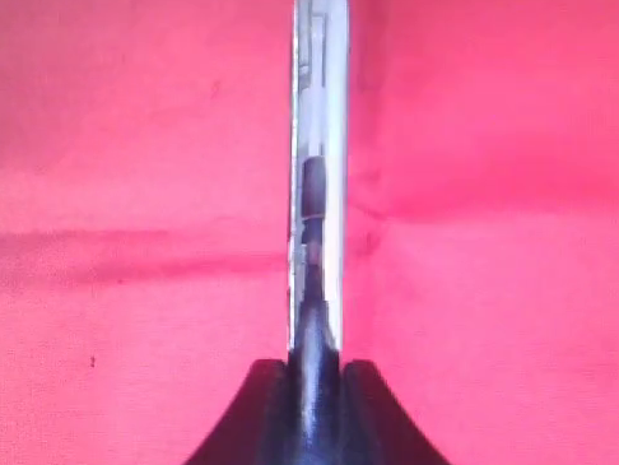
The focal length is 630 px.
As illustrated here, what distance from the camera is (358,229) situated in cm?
18.3

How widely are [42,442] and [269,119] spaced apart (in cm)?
11.8

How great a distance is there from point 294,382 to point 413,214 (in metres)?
0.081

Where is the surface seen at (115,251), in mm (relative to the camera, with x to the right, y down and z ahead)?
(-57, 6, 186)

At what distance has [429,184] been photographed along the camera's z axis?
182 mm

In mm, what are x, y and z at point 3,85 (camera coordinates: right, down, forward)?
(-89, -42, 183)

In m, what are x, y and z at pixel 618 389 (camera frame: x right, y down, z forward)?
(0.090, 0.046, 0.185)

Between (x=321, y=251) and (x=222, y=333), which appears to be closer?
(x=321, y=251)

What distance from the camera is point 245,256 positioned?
0.606 ft

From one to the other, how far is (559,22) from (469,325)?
0.293 ft

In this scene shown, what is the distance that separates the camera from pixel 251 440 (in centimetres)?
8.6

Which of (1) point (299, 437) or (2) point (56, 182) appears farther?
(2) point (56, 182)

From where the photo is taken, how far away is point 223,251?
0.185 m

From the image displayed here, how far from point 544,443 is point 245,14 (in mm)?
152

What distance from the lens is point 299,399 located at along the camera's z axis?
11.6 centimetres

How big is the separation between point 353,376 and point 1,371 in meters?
0.130

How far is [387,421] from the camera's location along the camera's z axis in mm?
92

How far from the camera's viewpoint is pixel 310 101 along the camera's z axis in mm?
116

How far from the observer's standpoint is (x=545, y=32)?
0.581 ft

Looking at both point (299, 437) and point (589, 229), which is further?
point (589, 229)
